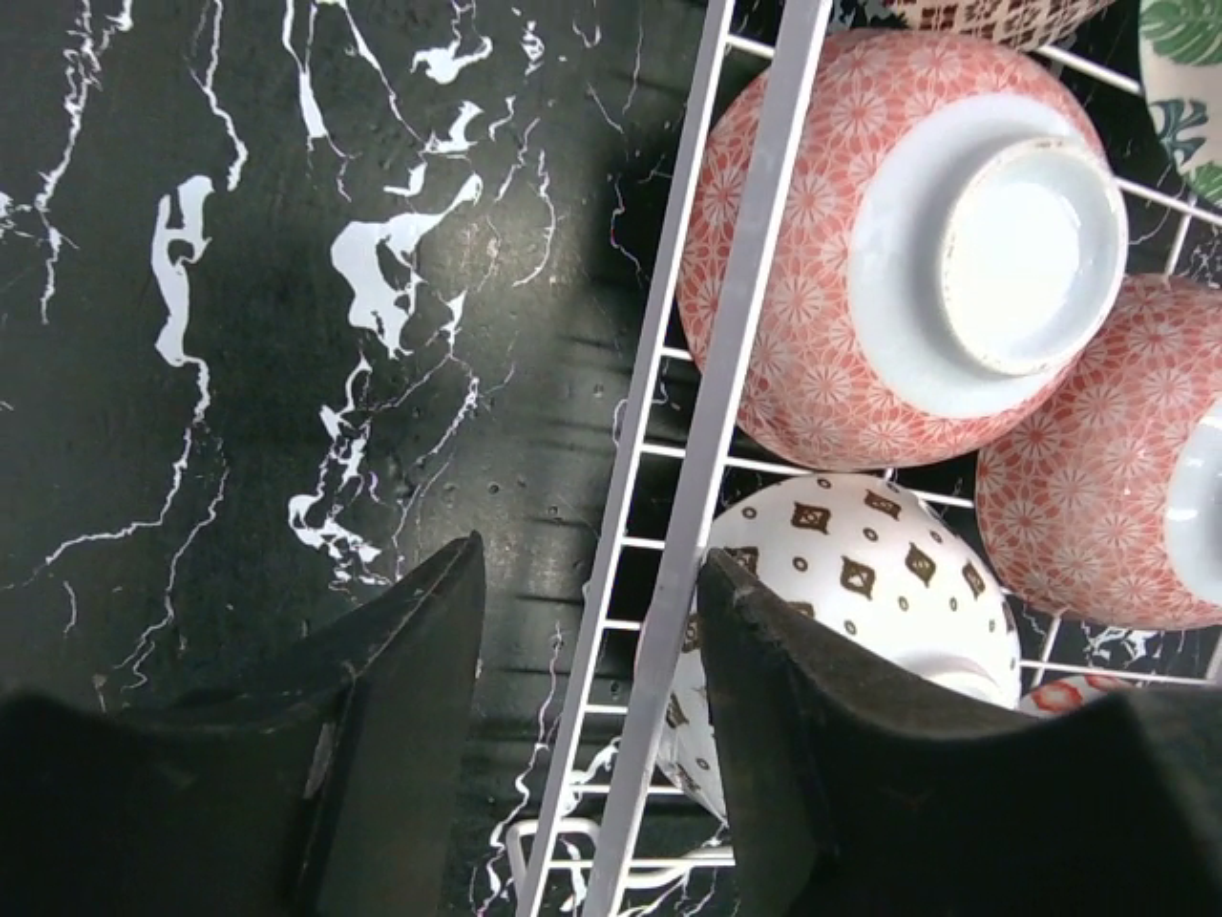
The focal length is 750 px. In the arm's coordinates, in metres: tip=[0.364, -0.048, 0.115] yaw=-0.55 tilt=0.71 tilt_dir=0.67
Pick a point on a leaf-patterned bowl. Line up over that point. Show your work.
Leaf-patterned bowl: pixel (1190, 90)
Where the gripper would land: (508, 459)
Gap right in the picture ≈ 0.188 m
Gap up in the picture ≈ 0.109 m
Picture right, in the arm's axes = (cos(yaw), sin(yaw)) = (cos(-0.55), sin(-0.55)) = (0.853, -0.523)
Picture up, in the arm's axes = (-sin(yaw), cos(yaw)) = (0.523, 0.853)
Move = gap right * picture right + gap up * picture up = 0.188 * (0.853, -0.523) + 0.109 * (0.523, 0.853) = (0.217, -0.005) m
Goal = tip + move = (0.364, -0.048) + (0.217, -0.005) = (0.581, -0.053) m
Length of the move = sqrt(0.217^2 + (-0.005)^2) = 0.217 m
Already lined up (within 0.02 m)? 0.217 >= 0.02, so no
